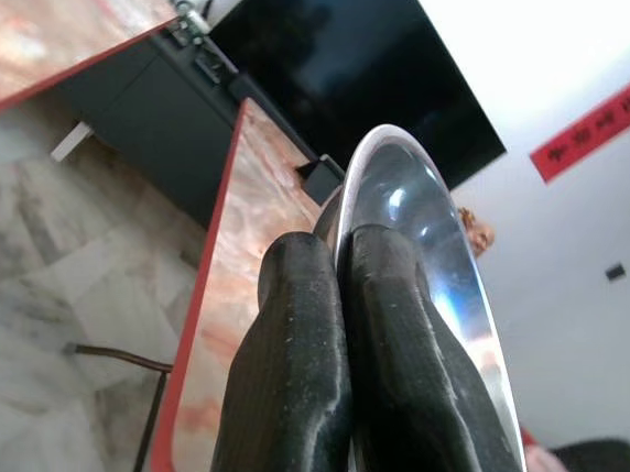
| the spot at [223, 275] depth estimate (inches) | 15.1 |
| 3D dist the spot at [99, 453] to the spot at [299, 310] (inches) | 42.4 |
| distance from camera to the spot at [66, 42] (inches) | 15.8 |
